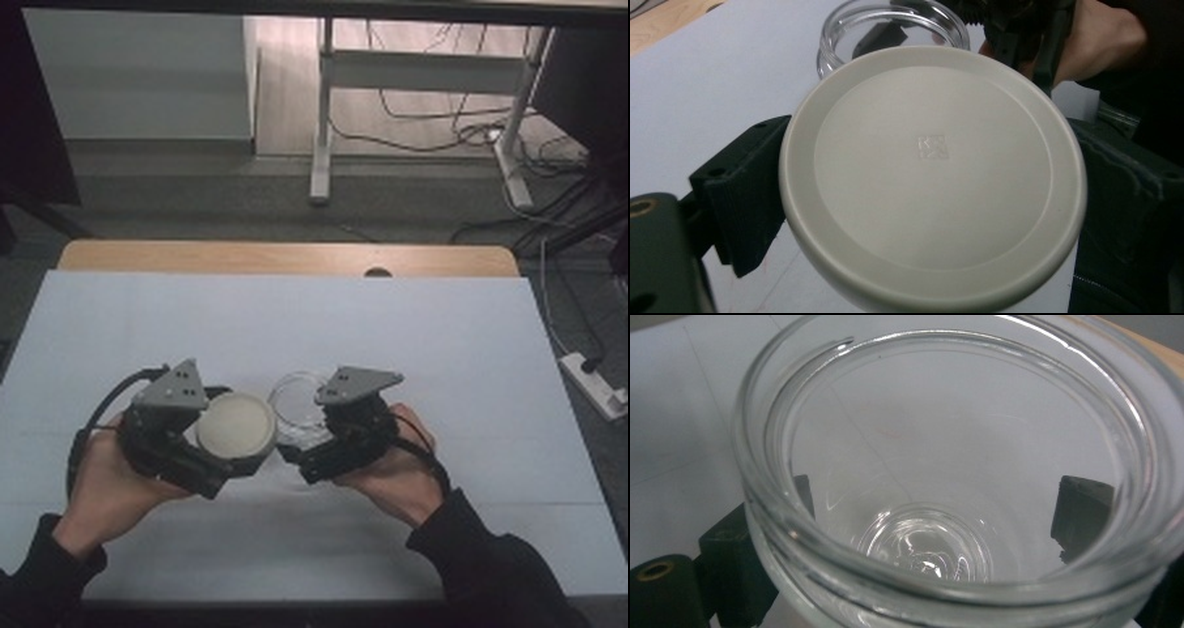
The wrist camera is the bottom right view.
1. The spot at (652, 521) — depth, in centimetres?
18.8 centimetres
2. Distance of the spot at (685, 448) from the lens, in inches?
8.9 inches
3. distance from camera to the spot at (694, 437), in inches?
9.1 inches
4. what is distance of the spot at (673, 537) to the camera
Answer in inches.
7.2 inches
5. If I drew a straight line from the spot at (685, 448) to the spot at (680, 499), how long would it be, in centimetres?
4.9 centimetres
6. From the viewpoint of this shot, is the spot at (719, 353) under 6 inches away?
no
